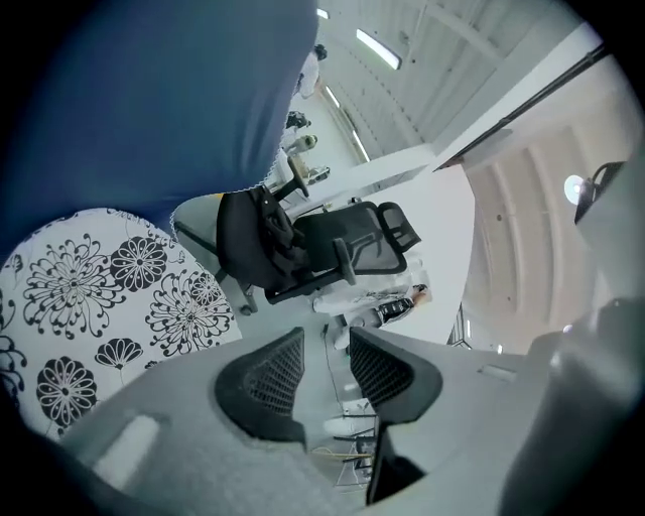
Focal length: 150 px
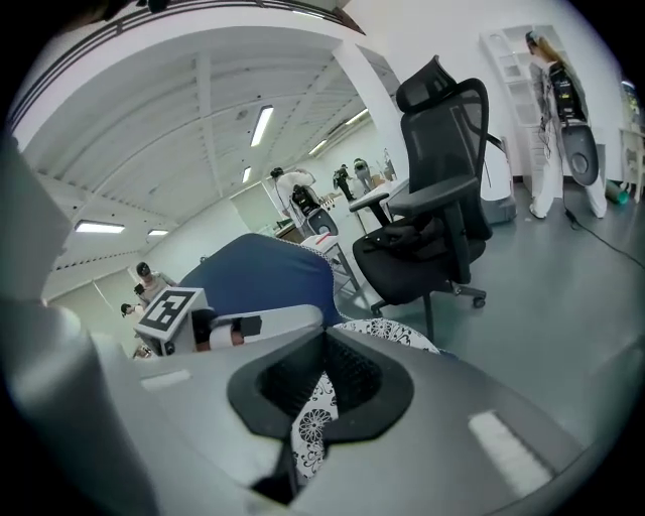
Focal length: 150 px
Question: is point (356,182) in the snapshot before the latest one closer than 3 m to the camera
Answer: yes

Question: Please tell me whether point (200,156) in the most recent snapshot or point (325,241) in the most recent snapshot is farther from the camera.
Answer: point (200,156) in the most recent snapshot

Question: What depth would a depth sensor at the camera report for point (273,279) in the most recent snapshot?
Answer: 0.36 m

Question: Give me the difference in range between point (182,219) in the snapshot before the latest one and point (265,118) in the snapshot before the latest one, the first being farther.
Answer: 0.47 m

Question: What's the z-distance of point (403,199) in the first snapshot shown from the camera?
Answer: 2.49 m

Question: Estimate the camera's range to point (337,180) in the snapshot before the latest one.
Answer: 1.76 m

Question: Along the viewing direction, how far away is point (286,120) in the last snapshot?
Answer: 2.62 m

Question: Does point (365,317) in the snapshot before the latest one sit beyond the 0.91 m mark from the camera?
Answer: yes

